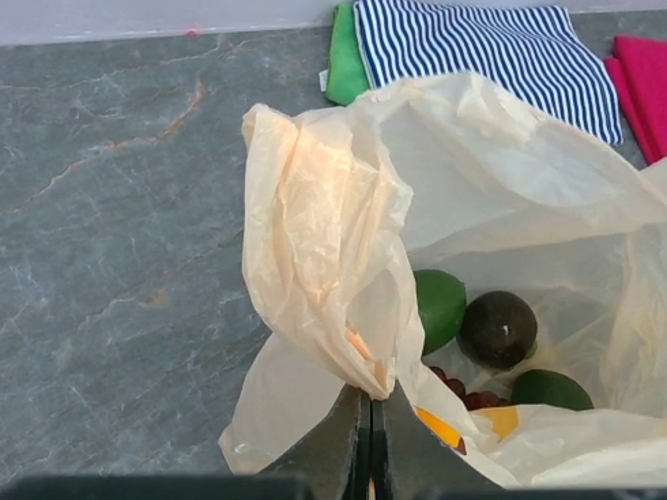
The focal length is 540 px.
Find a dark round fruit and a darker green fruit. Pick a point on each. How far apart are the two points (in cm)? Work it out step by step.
Dark round fruit: at (500, 324), depth ≈ 42.4 cm
Darker green fruit: at (539, 386), depth ≈ 41.7 cm
Offset across the image ≈ 5.6 cm
Depth offset = 42.4 − 41.7 = 0.7 cm
Distance = √(offset across the image² + depth offset²) = √(5.6² + 0.7²) = 5.6 cm
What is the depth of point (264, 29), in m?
0.54
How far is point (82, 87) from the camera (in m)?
0.47
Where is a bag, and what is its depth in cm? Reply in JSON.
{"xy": [660, 274], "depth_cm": 31.6}
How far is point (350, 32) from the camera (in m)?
0.54
